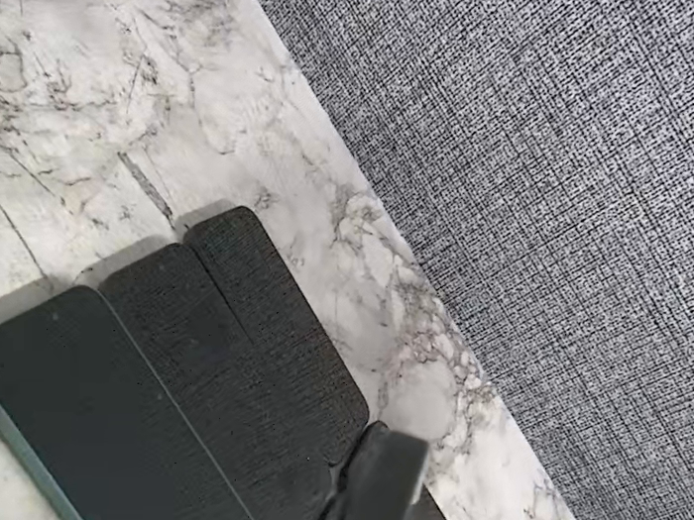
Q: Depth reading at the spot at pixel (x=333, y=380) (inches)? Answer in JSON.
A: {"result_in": 15.7}
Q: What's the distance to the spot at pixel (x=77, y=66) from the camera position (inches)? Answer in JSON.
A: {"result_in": 14.3}
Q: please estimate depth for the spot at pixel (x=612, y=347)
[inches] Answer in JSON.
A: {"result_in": 26.2}
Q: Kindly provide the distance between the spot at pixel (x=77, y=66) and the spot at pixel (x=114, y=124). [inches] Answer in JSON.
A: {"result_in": 1.3}
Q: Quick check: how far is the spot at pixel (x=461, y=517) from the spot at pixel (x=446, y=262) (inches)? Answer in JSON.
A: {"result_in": 11.5}
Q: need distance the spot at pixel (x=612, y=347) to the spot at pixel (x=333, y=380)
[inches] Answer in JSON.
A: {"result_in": 14.8}
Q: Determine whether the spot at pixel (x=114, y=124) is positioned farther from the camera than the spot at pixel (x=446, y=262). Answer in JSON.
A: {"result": false}
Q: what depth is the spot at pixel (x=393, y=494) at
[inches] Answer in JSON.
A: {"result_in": 3.8}
